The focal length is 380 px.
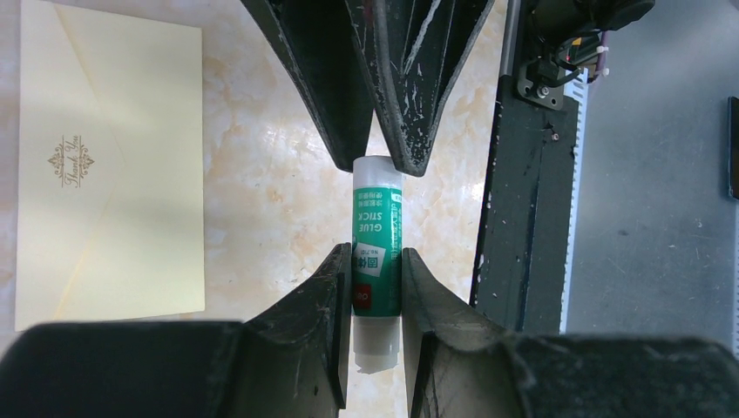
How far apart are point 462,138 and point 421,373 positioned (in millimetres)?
334

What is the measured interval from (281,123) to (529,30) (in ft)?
1.01

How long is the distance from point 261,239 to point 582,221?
0.37m

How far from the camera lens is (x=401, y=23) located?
11.6 cm

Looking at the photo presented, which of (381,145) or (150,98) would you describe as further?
(381,145)

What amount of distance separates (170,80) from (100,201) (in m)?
0.10

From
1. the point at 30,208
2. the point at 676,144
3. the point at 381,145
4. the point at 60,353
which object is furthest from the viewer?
the point at 676,144

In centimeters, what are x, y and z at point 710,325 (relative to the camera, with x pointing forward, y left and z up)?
(53.0, -47.7, -16.5)

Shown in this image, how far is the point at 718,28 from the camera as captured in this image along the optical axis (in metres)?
0.60

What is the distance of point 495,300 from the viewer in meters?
0.39

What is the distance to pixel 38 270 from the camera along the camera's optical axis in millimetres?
245

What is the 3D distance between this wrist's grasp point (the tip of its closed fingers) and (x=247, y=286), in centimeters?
18.3

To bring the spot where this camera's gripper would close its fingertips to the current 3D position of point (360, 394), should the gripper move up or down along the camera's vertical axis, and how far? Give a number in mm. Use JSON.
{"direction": "down", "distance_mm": 141}

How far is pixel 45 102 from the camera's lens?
0.25 m

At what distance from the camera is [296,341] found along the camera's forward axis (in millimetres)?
56

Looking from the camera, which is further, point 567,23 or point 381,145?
point 567,23

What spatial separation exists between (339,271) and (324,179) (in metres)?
0.22

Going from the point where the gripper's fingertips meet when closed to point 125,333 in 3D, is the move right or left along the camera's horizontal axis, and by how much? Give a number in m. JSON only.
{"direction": "left", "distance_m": 0.022}

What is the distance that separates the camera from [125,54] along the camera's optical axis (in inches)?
10.79

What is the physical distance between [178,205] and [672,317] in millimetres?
604

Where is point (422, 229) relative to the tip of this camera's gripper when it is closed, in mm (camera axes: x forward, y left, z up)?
(214, -45, 0)

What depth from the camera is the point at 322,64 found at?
0.463 feet

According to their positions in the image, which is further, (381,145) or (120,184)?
(381,145)

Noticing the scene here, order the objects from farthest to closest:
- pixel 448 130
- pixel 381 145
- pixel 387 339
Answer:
pixel 448 130, pixel 381 145, pixel 387 339

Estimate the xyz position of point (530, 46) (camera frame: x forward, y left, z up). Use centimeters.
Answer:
(42.6, -17.6, 18.5)

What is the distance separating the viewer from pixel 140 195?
0.889 feet

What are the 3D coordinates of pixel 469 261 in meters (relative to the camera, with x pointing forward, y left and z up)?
(0.382, -0.095, -0.053)
